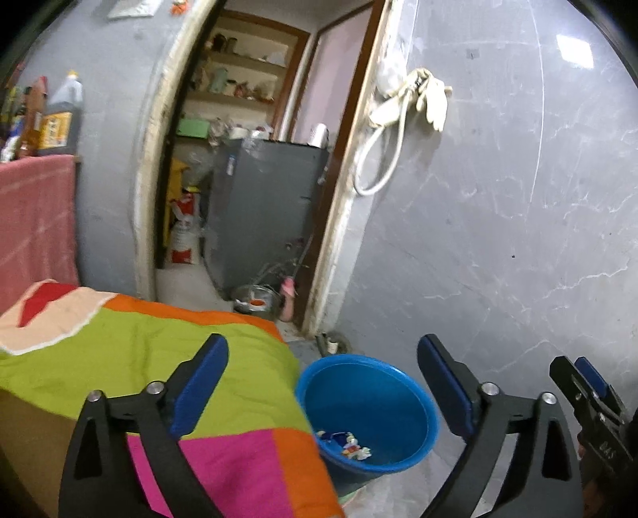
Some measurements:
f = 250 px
Q: Could you estimate how far the colorful blanket near (151,358) is from the camera, in m?
A: 0.261 m
Q: In this picture, how far from the camera is the spot at (480,128), in m?
A: 0.543 m
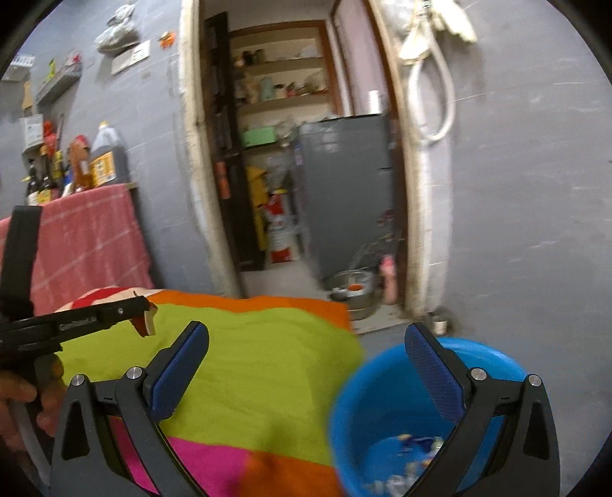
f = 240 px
Q: Could you estimate how far the blue bin near (386,386) is from the camera, in m?
A: 0.276 m
Q: In this picture, how far from the camera is the spot at (471,304), in m?
A: 0.658 m
